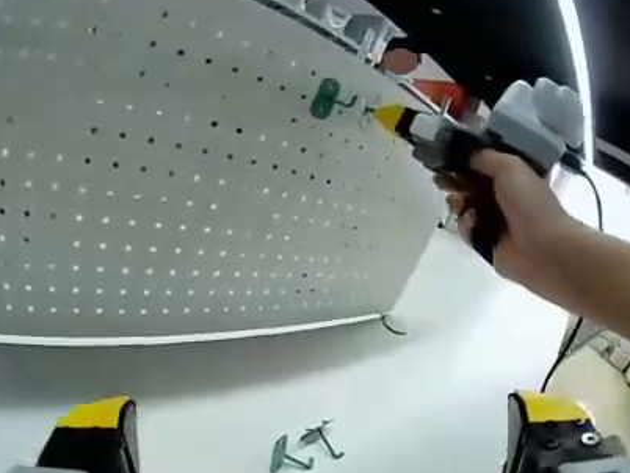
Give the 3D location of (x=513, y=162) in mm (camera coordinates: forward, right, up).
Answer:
(205, 143, 55)

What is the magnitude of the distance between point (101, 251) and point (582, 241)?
381 mm

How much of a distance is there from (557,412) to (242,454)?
0.282 meters

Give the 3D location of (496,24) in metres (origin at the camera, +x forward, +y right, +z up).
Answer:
(2.449, 1.793, 2.143)

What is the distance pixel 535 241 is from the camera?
7.25 inches

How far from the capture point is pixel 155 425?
0.818 feet

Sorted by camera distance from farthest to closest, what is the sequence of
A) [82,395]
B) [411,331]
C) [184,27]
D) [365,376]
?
[411,331], [365,376], [82,395], [184,27]

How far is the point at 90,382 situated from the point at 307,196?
31.4 cm

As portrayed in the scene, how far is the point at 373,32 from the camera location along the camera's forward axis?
2.486 meters

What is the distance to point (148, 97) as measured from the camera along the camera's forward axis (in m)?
0.226

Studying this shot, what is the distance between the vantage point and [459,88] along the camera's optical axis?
3885mm

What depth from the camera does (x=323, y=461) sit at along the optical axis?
0.936 ft

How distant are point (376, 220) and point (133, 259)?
0.324 m

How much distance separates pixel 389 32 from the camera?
8.547ft

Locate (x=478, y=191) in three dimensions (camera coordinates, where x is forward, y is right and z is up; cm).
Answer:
(24.6, 13.3, 3.7)

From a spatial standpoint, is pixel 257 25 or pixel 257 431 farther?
pixel 257 431

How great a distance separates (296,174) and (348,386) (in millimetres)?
282

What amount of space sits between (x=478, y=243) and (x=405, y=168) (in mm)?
229

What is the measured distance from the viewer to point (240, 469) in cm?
24.5

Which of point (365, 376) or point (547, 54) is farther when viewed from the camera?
point (547, 54)

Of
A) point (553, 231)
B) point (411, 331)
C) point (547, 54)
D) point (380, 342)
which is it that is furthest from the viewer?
point (547, 54)

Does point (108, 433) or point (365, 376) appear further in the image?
point (365, 376)

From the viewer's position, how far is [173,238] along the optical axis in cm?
30.2
